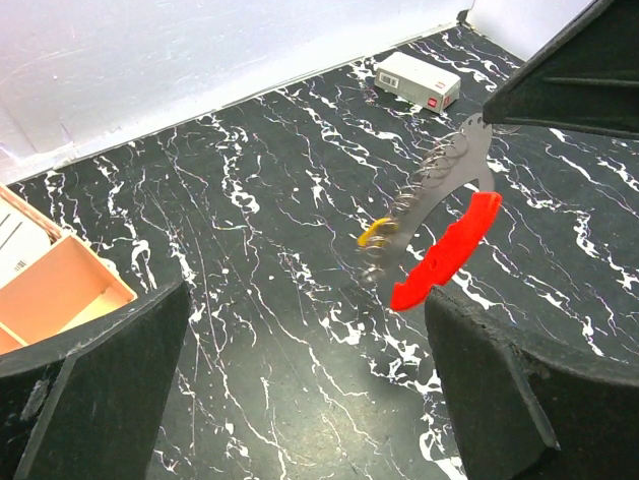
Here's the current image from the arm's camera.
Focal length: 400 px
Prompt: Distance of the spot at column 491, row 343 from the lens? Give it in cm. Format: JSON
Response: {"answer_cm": 9.5}

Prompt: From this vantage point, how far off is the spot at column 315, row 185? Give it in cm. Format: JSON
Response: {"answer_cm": 49.0}

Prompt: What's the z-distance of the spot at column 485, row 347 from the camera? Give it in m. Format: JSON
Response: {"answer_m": 0.099}

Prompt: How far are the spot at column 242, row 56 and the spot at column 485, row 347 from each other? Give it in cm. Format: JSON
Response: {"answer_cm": 58.1}

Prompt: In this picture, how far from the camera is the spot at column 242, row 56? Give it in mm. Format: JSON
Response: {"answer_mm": 576}

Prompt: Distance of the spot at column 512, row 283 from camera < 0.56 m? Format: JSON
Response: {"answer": true}

